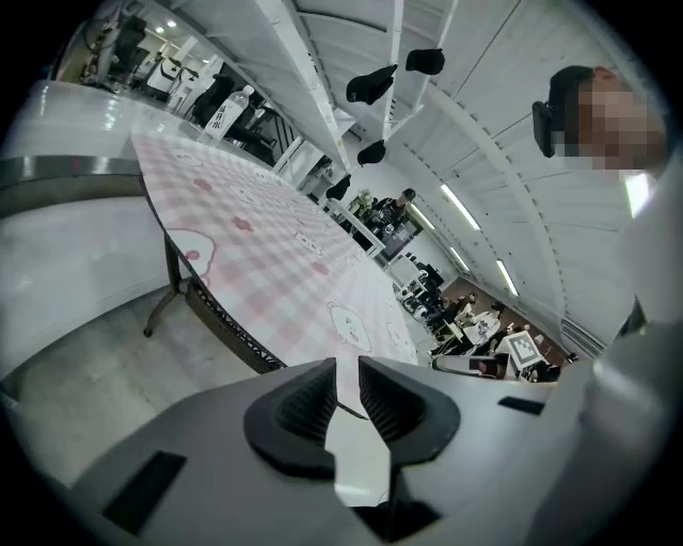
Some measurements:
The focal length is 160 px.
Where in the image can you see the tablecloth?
(x=266, y=257)

